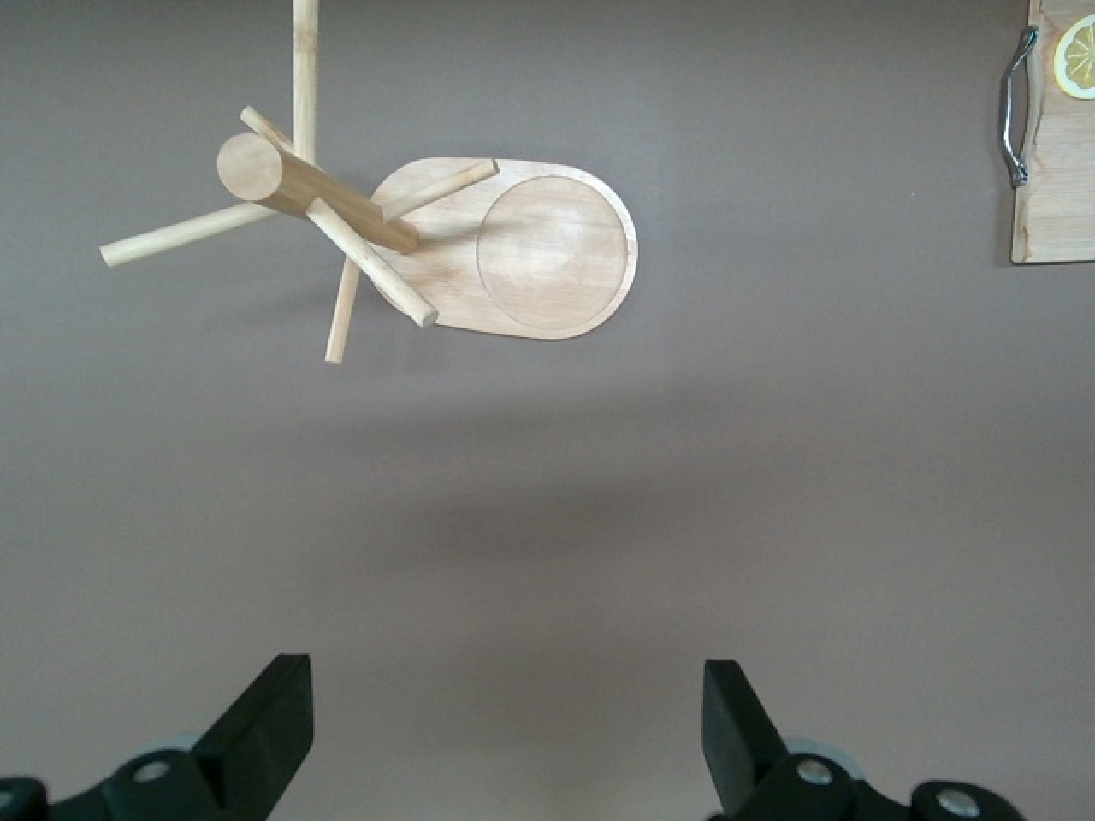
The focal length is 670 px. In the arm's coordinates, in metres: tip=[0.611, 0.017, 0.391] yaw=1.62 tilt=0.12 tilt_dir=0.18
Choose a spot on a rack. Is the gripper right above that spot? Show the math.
Rack: pixel (548, 257)
Where the gripper would land: (532, 393)
Offset right in the image ≈ 0.015 m
Offset up in the image ≈ 0.110 m
Image right, in the arm's axes = (cos(yaw), sin(yaw)) = (cos(1.62), sin(1.62)) = (-0.049, 0.999)
Image up, in the arm's axes = (-sin(yaw), cos(yaw)) = (-0.999, -0.049)
Move = offset right × image right + offset up × image up = 0.015 × (-0.049, 0.999) + 0.110 × (-0.999, -0.049) = (-0.111, 0.010) m
New position = tip + move = (0.611, 0.017) + (-0.111, 0.010) = (0.500, 0.027) m
Distance to move = √((-0.111)² + 0.010²) = 0.111 m
Lined up (within 0.02 m)? 0.111 ≥ 0.02, so no
